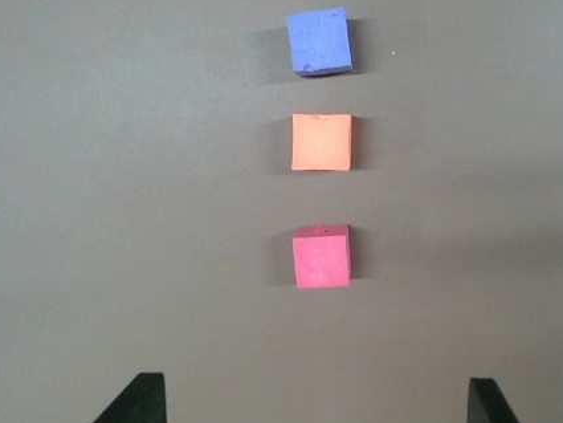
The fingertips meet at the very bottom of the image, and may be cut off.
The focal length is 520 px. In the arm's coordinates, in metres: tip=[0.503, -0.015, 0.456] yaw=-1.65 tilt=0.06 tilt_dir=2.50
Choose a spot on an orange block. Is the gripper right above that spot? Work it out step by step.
Orange block: pixel (323, 143)
Spot straight below the gripper: (353, 211)
Gap right in the image: about -0.029 m
Gap up in the image: about 0.082 m
Image right, in the arm's axes = (cos(yaw), sin(yaw)) = (cos(-1.65), sin(-1.65)) = (-0.079, -0.997)
Image up, in the arm's axes = (-sin(yaw), cos(yaw)) = (0.997, -0.079)
Move = gap right * image right + gap up * image up = -0.029 * (-0.079, -0.997) + 0.082 * (0.997, -0.079) = (0.084, 0.022) m
Target = tip + move = (0.503, -0.015) + (0.084, 0.022) = (0.587, 0.007) m
Distance to move = sqrt(0.084^2 + 0.022^2) = 0.087 m
Lined up (within 0.02 m)? 0.087 >= 0.02, so no
